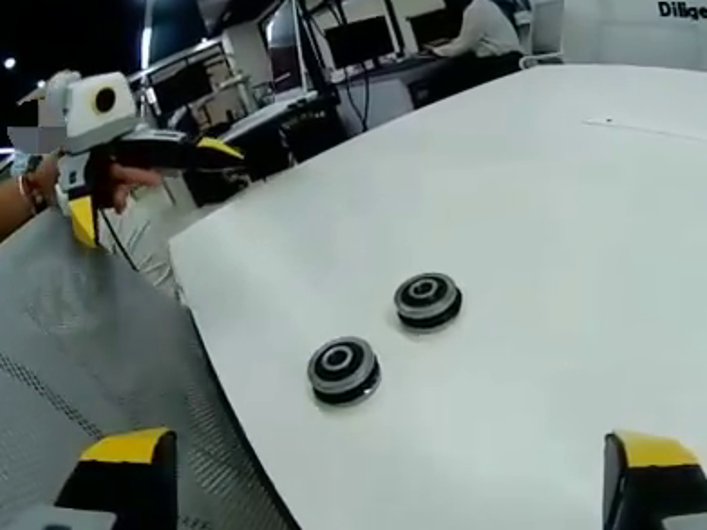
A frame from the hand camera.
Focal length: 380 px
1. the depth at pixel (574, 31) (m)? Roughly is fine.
1.82
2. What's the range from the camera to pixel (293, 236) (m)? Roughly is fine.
0.45
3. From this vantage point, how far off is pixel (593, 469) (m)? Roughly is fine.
0.13
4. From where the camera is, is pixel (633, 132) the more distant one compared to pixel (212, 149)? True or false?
True
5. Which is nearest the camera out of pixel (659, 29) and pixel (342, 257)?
pixel (342, 257)
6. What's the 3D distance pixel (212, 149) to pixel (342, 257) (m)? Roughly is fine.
0.16
